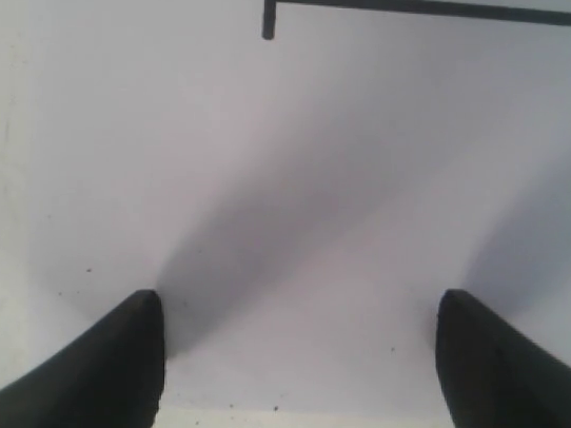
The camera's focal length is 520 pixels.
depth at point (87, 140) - 11.6 centimetres
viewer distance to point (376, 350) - 12.4 centimetres
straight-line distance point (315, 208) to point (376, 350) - 3.7 centimetres
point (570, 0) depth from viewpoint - 11.3 centimetres
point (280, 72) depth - 11.4 centimetres
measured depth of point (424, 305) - 12.3 centimetres
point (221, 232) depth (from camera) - 11.9 centimetres
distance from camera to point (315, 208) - 11.9 centimetres
